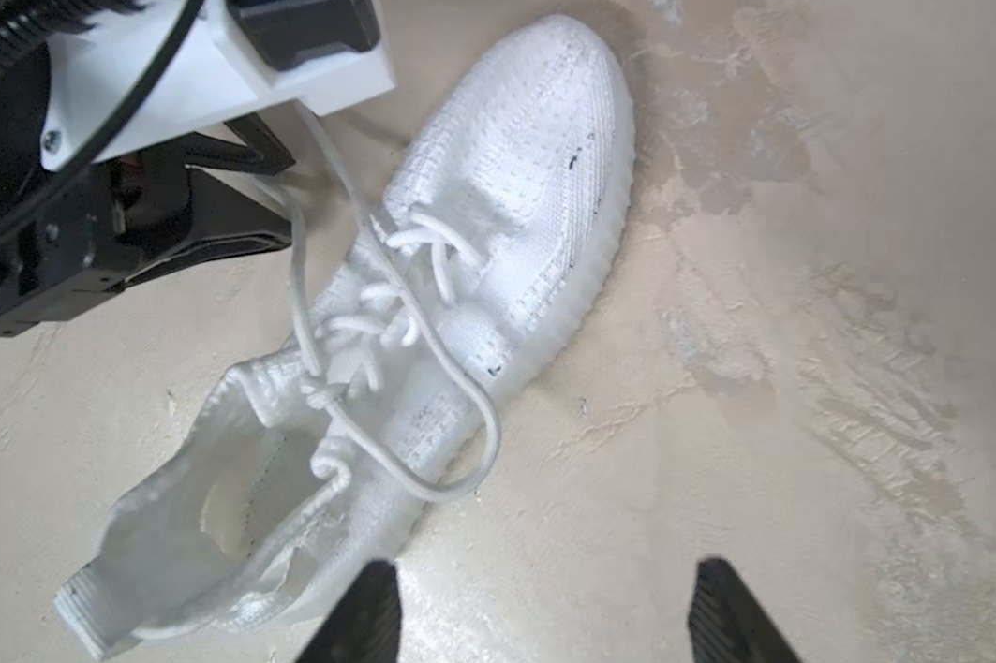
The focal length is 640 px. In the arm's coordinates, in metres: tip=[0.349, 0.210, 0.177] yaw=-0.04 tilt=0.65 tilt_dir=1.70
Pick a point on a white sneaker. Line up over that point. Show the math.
White sneaker: at (321, 446)
Spot straight below the gripper: (590, 452)
Offset right in the picture ≈ -0.079 m
Offset up in the picture ≈ 0.009 m
Picture right, in the arm's axes = (cos(yaw), sin(yaw)) = (cos(-0.04), sin(-0.04)) = (0.999, -0.040)
Picture up, in the arm's axes = (-sin(yaw), cos(yaw)) = (0.040, 0.999)
Move = offset right × picture right + offset up × picture up = -0.079 × (0.999, -0.040) + 0.009 × (0.040, 0.999) = (-0.079, 0.012) m
Target = tip + move = (0.349, 0.210) + (-0.079, 0.012) = (0.270, 0.222) m
Length of the move = √((-0.079)² + 0.012²) = 0.080 m
Lined up to begin with (within 0.02 m)? 0.080 ≥ 0.02, so no
